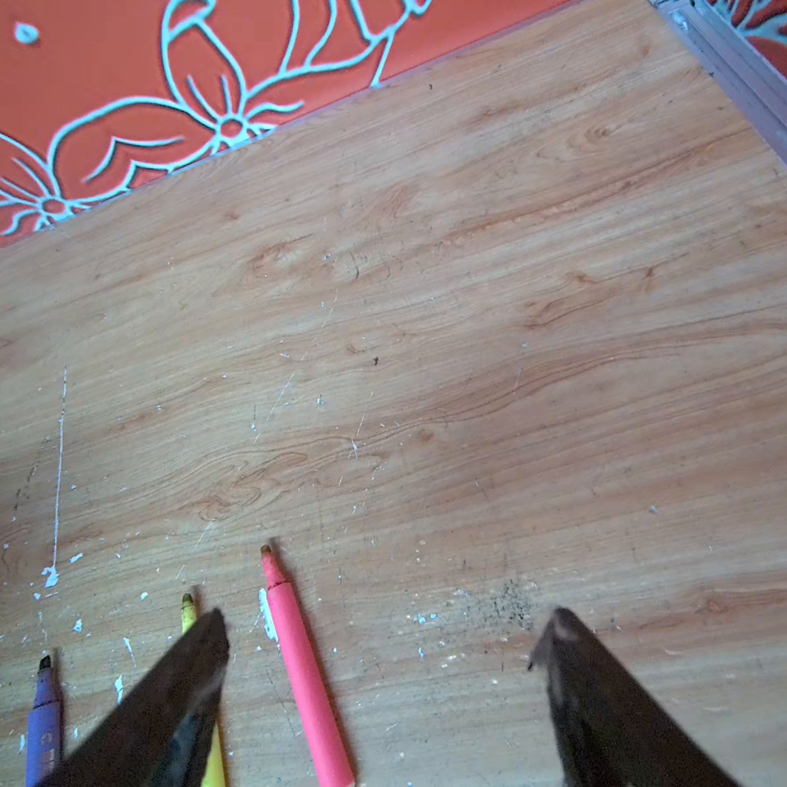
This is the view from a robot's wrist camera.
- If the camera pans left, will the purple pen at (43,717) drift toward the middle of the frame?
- yes
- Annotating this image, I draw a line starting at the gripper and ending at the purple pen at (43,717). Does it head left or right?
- left
